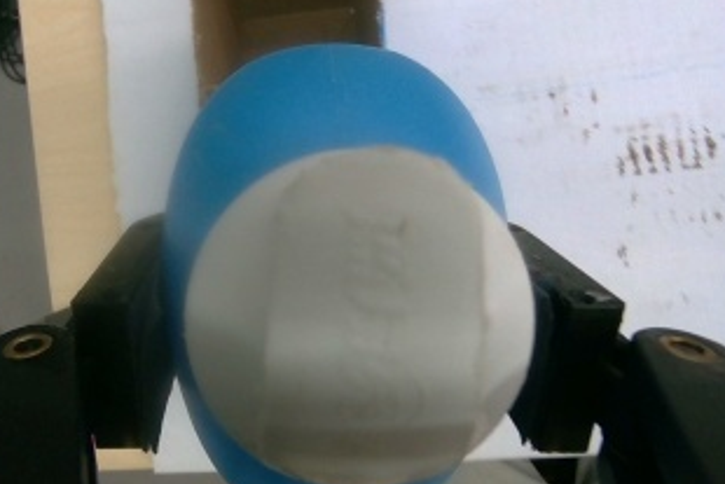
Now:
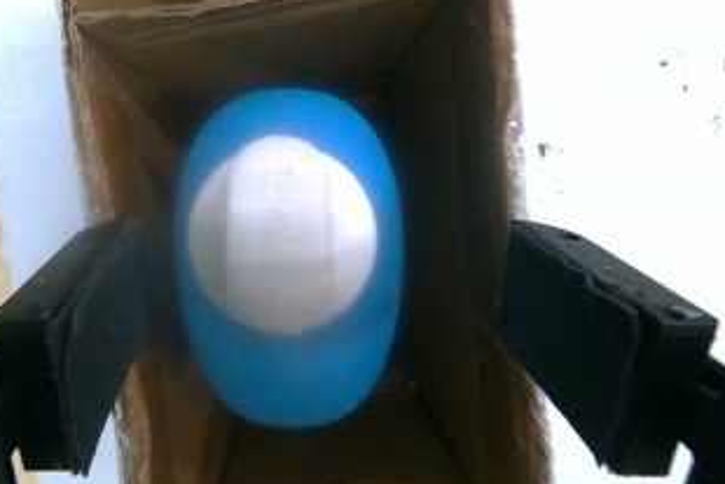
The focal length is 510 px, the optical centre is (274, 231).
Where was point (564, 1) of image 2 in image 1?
[488, 53]
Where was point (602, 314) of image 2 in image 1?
on the gripper
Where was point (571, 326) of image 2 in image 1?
on the gripper
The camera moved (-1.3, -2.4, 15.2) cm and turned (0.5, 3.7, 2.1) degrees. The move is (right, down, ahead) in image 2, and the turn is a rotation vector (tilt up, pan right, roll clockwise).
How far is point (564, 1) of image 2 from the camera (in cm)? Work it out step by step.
Match in image 1: (488, 53)
Lens distortion: small
With the camera's turn undone = (488, 53) rotated by (-0.5, -3.7, -2.1) degrees = (443, 55)
Disparity in x = 443 - 564 = -121 px
Pixels from centre = 443 - 274 = 169 px
Depth = (focal length · move right - pixels from centre · move ahead) / disparity = (510 · (-1.3) - 169 · 15.2) / (-121) = (-663 - 2568.8) / (-121) = -3231.8 / (-121) = 26.7 cm
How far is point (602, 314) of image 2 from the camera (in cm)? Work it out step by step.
Match in image 1: it moves with the camera, so can't triangulate
Depth by eye ≈ 7.1 cm
